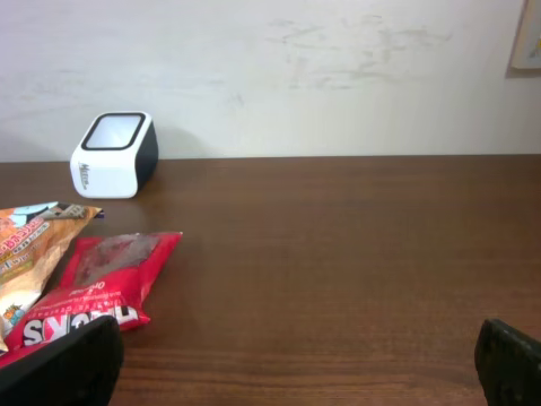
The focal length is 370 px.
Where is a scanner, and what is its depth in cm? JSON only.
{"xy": [112, 153], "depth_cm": 48.9}
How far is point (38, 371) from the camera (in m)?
0.066
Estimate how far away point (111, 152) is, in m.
0.491
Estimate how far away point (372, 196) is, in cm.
50.6
